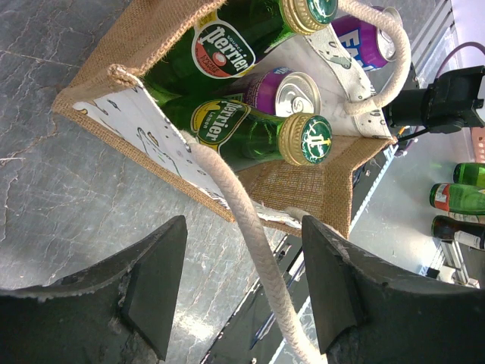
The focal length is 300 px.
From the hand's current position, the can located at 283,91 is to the right.
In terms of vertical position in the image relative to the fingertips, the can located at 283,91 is further up.
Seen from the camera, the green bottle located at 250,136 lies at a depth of 175 mm.
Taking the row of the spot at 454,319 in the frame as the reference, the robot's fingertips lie above it.
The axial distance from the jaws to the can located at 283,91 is 121 mm.
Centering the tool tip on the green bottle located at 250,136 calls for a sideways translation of 5 mm right.
